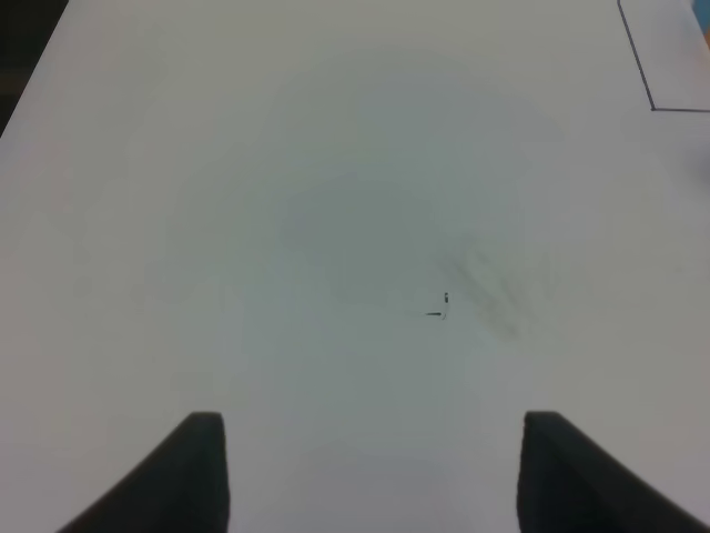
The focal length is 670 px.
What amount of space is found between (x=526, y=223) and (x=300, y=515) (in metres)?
0.249

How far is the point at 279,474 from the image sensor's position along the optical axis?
364 millimetres

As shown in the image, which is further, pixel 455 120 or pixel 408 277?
pixel 455 120

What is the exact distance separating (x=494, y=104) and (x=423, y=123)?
0.064 m

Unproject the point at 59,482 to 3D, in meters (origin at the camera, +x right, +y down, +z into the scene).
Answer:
(-0.157, 0.117, 0.363)

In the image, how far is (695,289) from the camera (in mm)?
438

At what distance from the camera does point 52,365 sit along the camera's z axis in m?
0.406

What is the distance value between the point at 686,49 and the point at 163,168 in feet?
1.510

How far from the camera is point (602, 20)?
62.8 centimetres

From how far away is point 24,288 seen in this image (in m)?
0.439

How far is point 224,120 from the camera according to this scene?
1.755 ft

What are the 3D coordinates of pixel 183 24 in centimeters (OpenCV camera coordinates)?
(-15.3, -21.3, 61.1)

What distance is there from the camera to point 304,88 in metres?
0.561

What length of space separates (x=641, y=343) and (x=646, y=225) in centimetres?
9.9

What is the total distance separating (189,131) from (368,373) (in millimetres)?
250

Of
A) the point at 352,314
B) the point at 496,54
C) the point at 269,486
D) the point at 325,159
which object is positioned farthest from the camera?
the point at 496,54

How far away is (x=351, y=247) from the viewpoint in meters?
0.459

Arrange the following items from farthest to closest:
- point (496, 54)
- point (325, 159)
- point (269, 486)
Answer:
1. point (496, 54)
2. point (325, 159)
3. point (269, 486)

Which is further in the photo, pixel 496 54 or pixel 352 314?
pixel 496 54

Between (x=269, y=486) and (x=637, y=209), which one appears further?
(x=637, y=209)

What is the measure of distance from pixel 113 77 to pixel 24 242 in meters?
0.177

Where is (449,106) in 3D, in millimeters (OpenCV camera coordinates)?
(78, -127, 551)

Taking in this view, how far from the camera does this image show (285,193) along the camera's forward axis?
489mm
